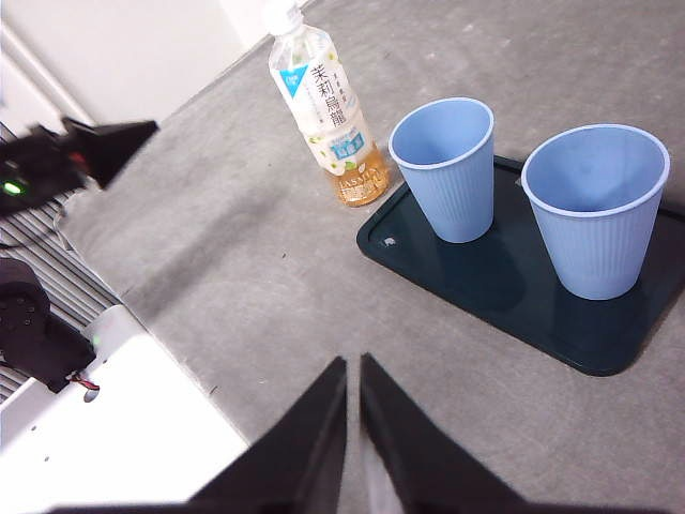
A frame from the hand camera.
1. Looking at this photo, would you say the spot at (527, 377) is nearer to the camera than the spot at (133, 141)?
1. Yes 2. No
1
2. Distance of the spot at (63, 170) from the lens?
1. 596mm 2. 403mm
2
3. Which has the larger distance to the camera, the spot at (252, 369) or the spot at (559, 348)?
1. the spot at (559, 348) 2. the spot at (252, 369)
2
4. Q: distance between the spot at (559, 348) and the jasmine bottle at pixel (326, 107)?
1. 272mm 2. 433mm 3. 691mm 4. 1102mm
1
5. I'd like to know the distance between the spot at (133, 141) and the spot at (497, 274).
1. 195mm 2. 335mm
2
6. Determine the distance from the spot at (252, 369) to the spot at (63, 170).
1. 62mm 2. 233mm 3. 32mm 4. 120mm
2
